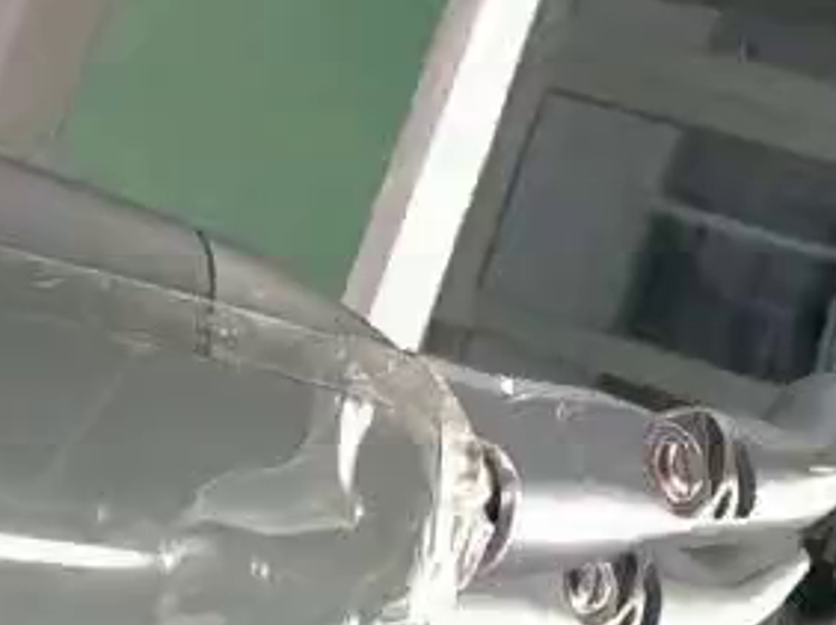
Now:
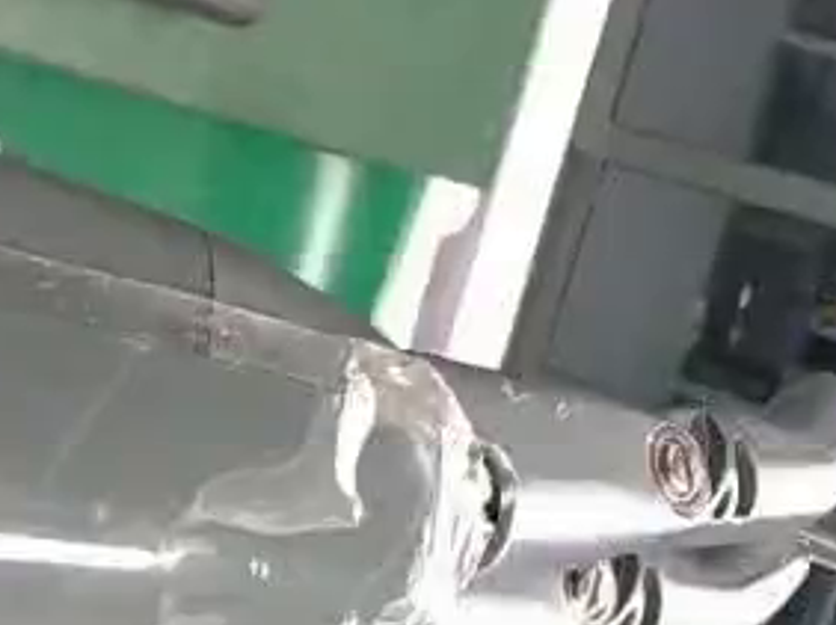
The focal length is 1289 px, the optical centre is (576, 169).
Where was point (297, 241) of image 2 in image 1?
hidden
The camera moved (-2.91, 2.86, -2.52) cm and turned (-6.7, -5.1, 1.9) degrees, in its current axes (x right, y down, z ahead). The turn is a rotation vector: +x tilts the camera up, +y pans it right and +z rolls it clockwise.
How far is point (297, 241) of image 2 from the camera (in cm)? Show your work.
In image 1: hidden, so can't triangulate
Depth: about 66.2 cm
